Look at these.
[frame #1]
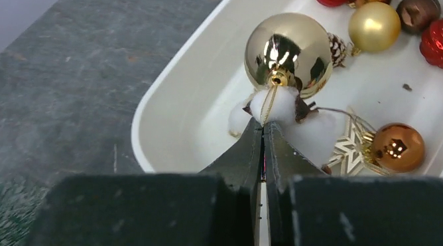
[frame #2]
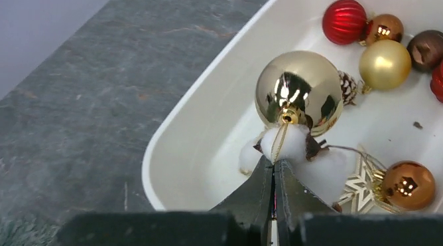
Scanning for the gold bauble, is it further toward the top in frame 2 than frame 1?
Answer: No
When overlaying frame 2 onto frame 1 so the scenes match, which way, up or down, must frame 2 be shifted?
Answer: Up
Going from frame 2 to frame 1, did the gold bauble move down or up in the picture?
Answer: Up
